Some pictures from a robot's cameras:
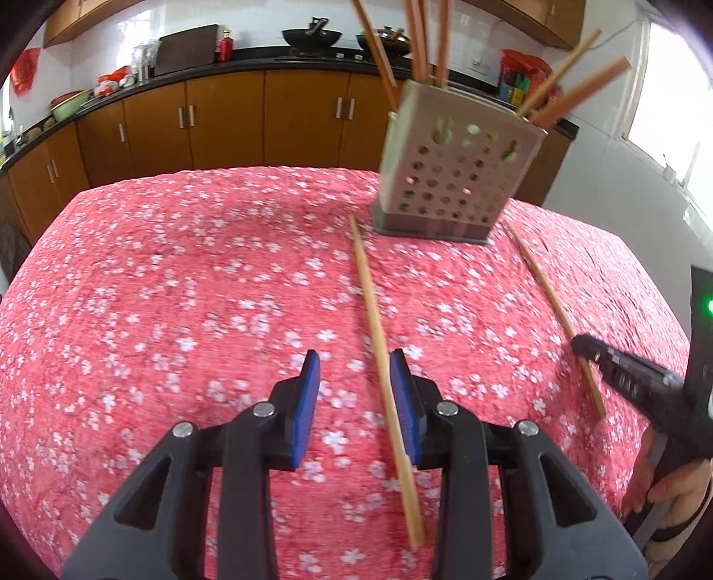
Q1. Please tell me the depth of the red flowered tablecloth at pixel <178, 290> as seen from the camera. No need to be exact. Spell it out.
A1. One hundred seventy-three millimetres.

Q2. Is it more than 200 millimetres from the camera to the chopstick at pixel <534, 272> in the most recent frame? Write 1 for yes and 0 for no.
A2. 1

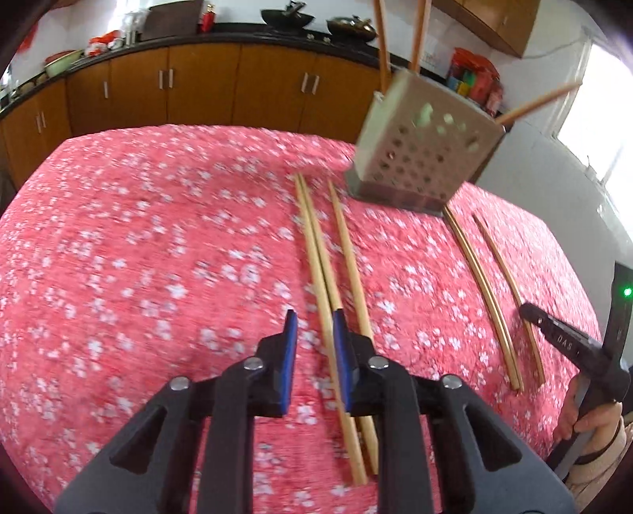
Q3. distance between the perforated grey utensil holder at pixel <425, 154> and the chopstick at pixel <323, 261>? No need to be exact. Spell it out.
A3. One hundred forty-seven millimetres.

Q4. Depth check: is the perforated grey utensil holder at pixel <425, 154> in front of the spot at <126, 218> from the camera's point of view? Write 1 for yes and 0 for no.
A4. 0

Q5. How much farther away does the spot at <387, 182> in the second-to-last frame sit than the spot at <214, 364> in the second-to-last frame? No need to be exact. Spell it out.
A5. Eighty-one millimetres.

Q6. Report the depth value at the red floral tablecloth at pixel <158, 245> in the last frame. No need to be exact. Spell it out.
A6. One hundred fifty-three millimetres.

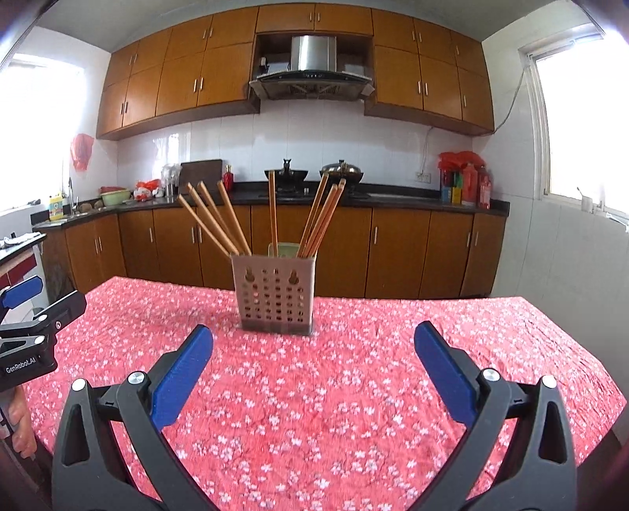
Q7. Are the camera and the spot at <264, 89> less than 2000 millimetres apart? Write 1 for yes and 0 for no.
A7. 1

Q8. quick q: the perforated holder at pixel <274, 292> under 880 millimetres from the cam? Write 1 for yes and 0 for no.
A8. 1

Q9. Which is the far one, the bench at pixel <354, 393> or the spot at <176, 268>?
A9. The spot at <176, 268>.

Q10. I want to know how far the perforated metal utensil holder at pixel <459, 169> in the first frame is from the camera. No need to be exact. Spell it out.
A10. Two hundred three millimetres.

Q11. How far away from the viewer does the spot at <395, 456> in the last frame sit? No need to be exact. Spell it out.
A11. One hundred seventy-eight millimetres.

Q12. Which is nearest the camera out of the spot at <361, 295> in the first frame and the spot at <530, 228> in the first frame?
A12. The spot at <361, 295> in the first frame.

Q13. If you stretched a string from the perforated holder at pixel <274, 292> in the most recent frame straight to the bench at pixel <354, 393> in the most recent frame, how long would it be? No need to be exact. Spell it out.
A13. One hundred ninety-four millimetres.

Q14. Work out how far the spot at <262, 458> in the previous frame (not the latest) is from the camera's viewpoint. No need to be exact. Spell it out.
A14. Ninety-one millimetres.

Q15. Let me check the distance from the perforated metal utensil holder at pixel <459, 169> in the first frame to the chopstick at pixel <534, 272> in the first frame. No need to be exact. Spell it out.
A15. One hundred fifty millimetres.

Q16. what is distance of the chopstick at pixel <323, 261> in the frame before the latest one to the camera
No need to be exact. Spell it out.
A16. One hundred seventy-seven millimetres.

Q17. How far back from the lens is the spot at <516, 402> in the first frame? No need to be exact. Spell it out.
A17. One hundred fifty-three millimetres.

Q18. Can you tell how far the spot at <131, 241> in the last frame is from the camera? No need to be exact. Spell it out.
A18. One thousand four hundred eighty-six millimetres.

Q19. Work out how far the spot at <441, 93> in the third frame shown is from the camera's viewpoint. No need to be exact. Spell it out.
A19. One thousand three hundred seventy-eight millimetres.

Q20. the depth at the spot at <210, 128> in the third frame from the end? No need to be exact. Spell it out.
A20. Nine hundred eighty-six millimetres.

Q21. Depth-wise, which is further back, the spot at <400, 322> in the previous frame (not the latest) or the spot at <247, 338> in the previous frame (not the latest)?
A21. The spot at <400, 322> in the previous frame (not the latest).

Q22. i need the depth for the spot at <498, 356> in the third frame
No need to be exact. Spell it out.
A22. Three hundred seven millimetres.

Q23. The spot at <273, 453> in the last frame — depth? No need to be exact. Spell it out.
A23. One hundred eighty-five millimetres.

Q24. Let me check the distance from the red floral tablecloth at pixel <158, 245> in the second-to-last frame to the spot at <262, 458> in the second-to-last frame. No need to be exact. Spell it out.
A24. One hundred fifty-five millimetres.

